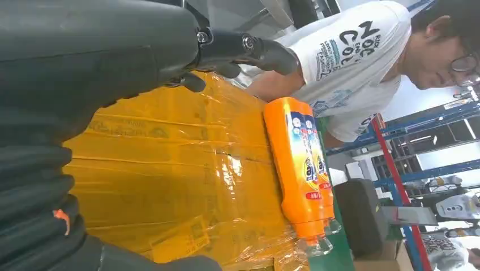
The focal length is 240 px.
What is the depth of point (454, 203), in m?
2.412
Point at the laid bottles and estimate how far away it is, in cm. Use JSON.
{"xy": [300, 164], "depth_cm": 45.0}
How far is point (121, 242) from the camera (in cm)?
20.8
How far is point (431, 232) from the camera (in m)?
2.601
